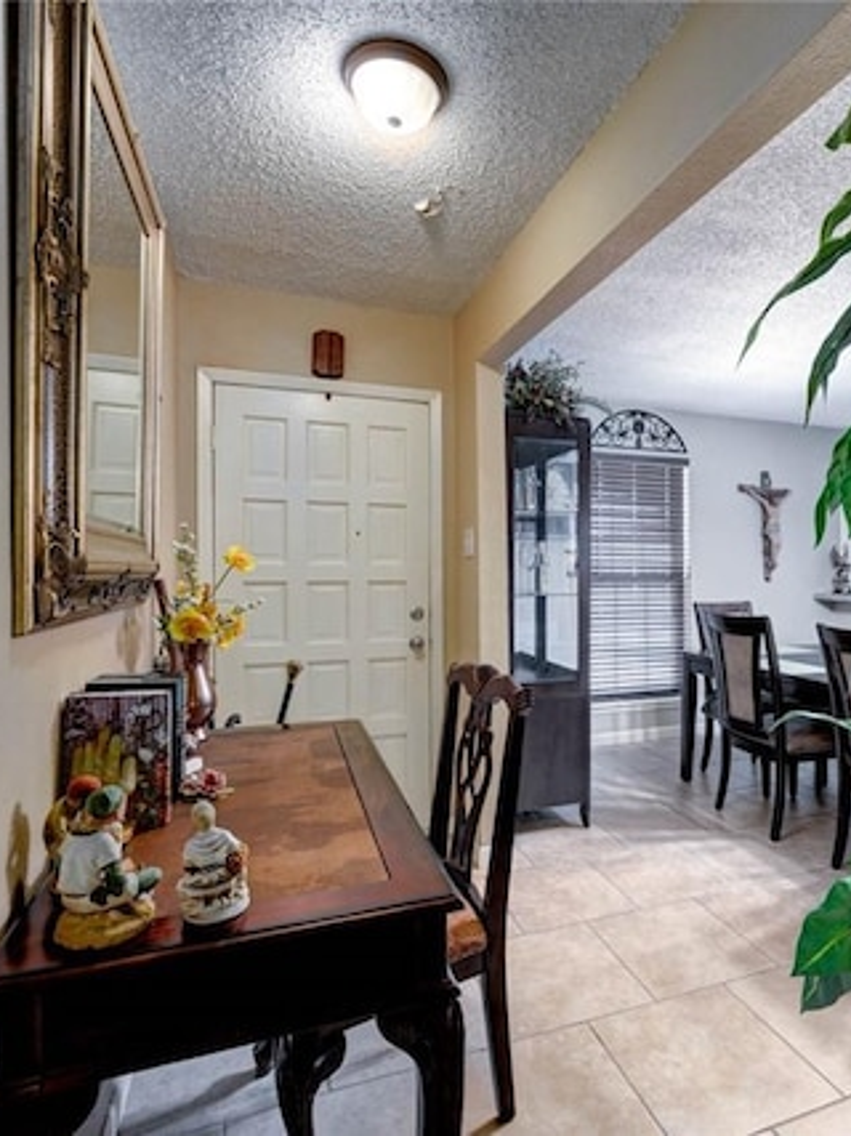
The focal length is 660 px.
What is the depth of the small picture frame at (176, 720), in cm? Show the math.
Edge pixels: (88, 681), (179, 787)
True span ≈ 26.5 cm
Apparent span = sqrt((179 - 88)^2 + (787 - 681)^2) = 140 px
Depth = focal length * true span / apparent span = 660 * 26.5 / 140 = 124.9 cm
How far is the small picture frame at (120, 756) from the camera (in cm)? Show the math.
Edge pixels: (135, 688), (135, 834)
True span ≈ 25.8 cm
Apparent span = 834 - 688 = 146 px
Depth = focal length * true span / apparent span = 660 * 25.8 / 146 = 116.6 cm
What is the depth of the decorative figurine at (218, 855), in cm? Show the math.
Edge pixels: (206, 799), (205, 927)
True span ≈ 16.8 cm
Apparent span = sqrt((206 - 205)^2 + (927 - 799)^2) = 128 px
Depth = focal length * true span / apparent span = 660 * 16.8 / 128 = 86.6 cm
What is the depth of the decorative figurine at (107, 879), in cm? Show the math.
Edge pixels: (118, 785), (98, 951)
True span ≈ 21.0 cm
Apparent span = sqrt((118 - 98)^2 + (951 - 785)^2) = 167 px
Depth = focal length * true span / apparent span = 660 * 21.0 / 167 = 83.0 cm
